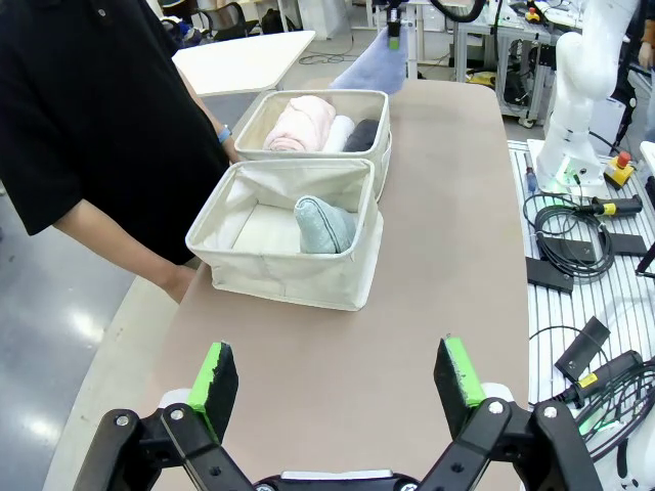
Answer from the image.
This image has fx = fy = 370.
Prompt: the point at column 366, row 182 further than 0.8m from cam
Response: no

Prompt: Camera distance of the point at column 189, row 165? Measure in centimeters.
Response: about 75.6cm

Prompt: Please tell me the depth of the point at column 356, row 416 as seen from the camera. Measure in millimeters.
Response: about 479mm

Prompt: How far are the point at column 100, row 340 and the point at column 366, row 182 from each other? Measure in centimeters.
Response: about 175.4cm

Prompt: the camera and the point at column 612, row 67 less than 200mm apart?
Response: no

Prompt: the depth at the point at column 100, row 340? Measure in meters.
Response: about 1.673m

